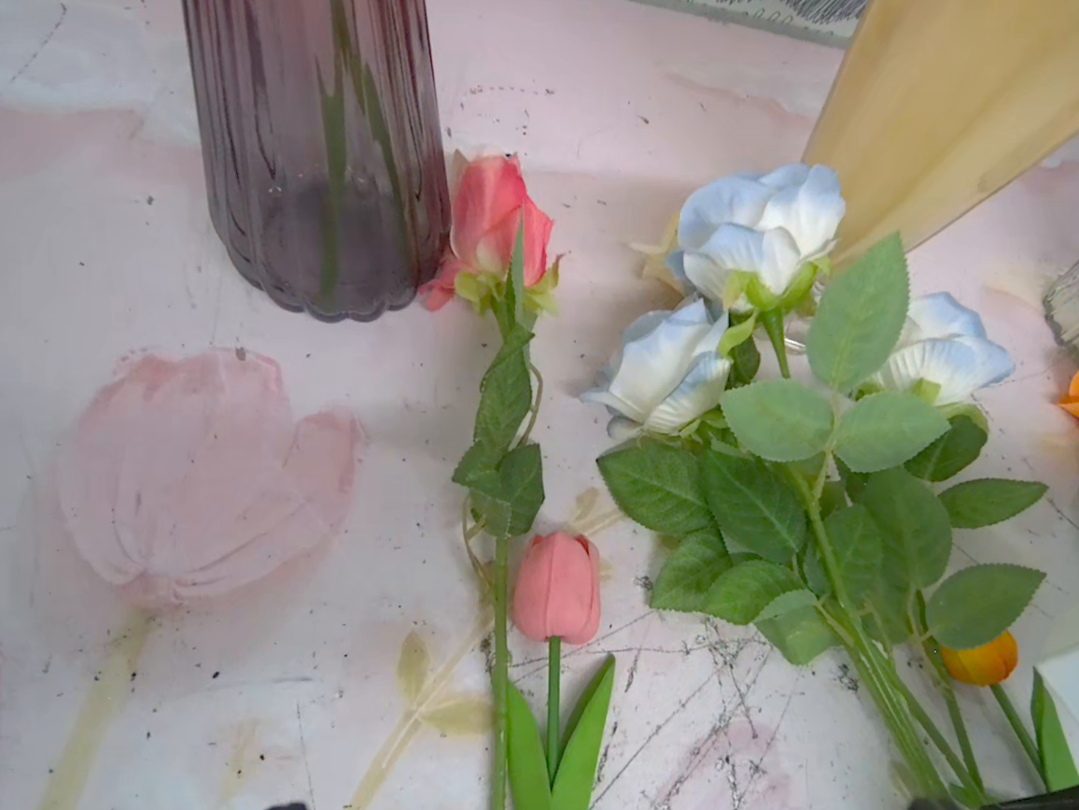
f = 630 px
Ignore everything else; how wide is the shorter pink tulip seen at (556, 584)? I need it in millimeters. ~34 mm
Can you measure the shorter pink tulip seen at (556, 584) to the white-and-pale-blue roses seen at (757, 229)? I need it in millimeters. ~158 mm
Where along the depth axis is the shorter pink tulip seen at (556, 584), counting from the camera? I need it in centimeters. ~25.1 cm
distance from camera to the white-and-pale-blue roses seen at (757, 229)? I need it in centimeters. ~25.8 cm
